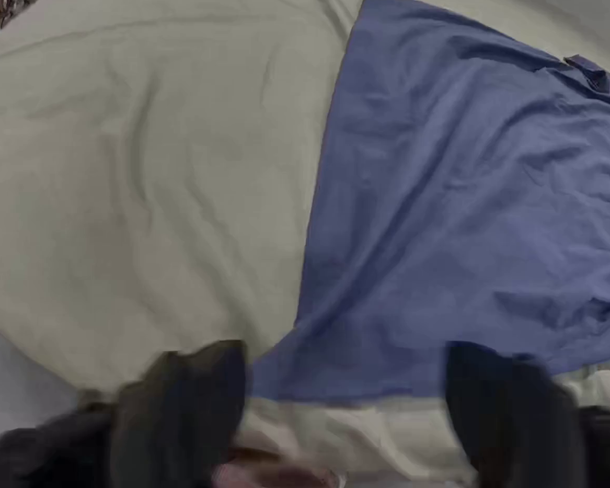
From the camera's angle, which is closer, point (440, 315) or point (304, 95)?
point (440, 315)

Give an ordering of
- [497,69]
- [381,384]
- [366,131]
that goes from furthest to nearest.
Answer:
[497,69] > [366,131] > [381,384]

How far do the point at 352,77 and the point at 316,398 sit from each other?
25.3 centimetres

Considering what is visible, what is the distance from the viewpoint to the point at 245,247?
0.182m

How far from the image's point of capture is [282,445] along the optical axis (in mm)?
147

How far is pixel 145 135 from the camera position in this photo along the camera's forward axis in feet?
0.687

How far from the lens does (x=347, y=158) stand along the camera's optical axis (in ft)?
0.672

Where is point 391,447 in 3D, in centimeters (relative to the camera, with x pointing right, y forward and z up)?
(4.6, 14.4, -12.2)

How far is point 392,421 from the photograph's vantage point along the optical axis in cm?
15.0

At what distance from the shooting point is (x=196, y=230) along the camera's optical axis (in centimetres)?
18.5

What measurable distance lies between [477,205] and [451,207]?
0.024m

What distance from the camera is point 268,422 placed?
0.152 meters

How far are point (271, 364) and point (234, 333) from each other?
2.7cm

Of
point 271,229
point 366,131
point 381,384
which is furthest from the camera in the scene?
point 366,131

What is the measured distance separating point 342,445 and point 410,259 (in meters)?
0.121

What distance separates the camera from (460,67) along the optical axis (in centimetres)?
26.0

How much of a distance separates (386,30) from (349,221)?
25.7 centimetres

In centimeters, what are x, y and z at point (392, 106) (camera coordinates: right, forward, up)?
(7.3, 22.6, 11.6)

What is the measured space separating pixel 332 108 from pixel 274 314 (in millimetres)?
164

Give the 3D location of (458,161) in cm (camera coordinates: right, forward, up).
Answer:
(12.2, 20.9, 6.5)

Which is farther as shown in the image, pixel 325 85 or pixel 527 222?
pixel 325 85

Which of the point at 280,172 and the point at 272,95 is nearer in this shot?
the point at 280,172

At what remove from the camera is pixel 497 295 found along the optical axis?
172mm
